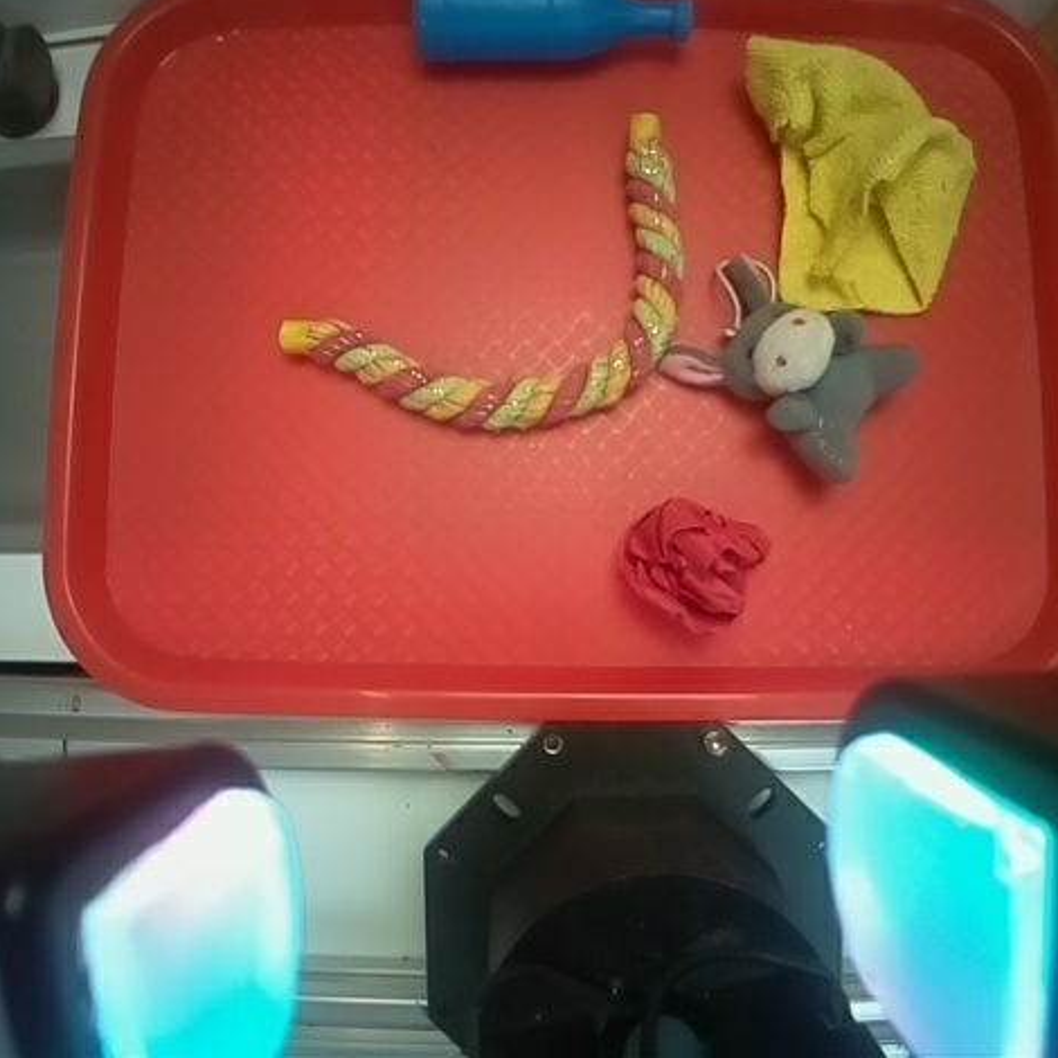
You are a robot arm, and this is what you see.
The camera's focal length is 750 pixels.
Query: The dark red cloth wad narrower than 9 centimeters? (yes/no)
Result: Yes.
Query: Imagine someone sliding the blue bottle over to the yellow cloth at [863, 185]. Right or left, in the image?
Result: right
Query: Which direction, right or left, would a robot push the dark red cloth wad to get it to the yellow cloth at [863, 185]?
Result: right
